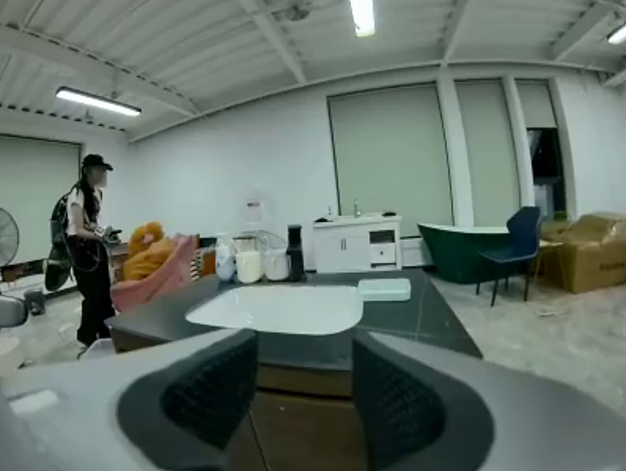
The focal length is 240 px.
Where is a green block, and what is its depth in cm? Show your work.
Pixel: (386, 287)
Edges: (357, 289), (411, 289)
Apparent size = 411 − 357 = 54 px
Actual size ≈ 12.7 cm
Depth = focal length × actual size ÷ apparent size = 240 × 12.7 ÷ 54 = 56.4 cm
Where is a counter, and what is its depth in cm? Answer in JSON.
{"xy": [430, 318], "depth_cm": 40.7}
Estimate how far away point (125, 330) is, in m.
0.452
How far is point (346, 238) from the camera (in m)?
2.721
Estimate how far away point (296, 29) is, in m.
2.214
